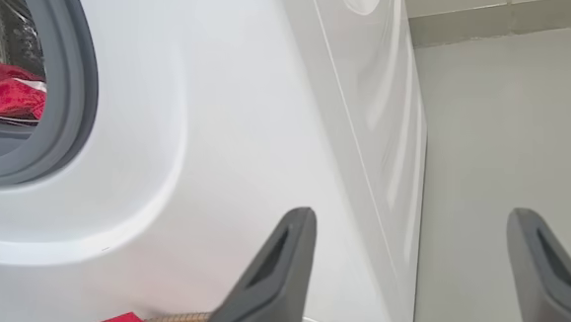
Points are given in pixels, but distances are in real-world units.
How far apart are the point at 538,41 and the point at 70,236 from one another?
783 mm

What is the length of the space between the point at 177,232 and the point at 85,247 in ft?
0.322

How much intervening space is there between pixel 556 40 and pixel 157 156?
2.455 feet

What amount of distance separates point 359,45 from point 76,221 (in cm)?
27.0

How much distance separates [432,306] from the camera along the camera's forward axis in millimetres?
529

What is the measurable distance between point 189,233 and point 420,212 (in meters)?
0.341

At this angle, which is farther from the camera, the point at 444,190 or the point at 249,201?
the point at 444,190

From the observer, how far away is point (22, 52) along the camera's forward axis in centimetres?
66.2

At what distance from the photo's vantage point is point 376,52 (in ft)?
1.403

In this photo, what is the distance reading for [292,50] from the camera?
264 mm

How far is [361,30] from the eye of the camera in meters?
0.383

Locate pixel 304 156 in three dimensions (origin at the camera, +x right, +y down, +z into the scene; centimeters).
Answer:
(1.2, -0.3, 31.1)

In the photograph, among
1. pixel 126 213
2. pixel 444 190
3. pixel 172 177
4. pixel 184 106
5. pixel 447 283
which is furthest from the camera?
pixel 444 190

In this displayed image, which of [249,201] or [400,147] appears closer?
[249,201]

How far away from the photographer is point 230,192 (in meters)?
0.348

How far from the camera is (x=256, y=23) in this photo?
0.256 metres

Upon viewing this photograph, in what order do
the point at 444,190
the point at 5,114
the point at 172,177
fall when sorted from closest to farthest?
the point at 172,177
the point at 5,114
the point at 444,190

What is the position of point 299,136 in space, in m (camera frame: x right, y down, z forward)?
(0.009, -0.015, 0.301)

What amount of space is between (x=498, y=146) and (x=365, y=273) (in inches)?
15.41

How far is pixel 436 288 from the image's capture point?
0.543 meters

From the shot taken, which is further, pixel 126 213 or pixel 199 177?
pixel 126 213

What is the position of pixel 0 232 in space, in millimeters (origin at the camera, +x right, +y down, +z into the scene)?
(-241, 61, 477)

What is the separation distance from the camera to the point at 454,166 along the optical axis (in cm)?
67.1
